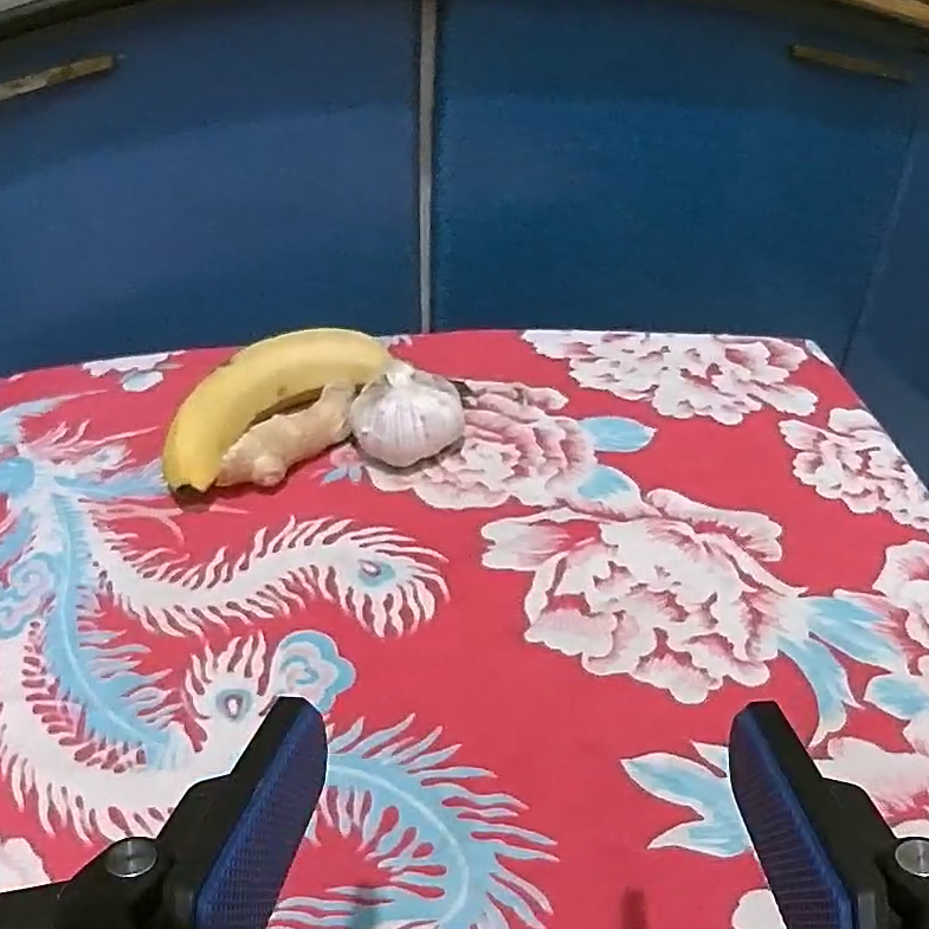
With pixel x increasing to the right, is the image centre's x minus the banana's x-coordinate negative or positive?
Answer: Positive.
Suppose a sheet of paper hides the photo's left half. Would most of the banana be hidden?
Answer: Yes.
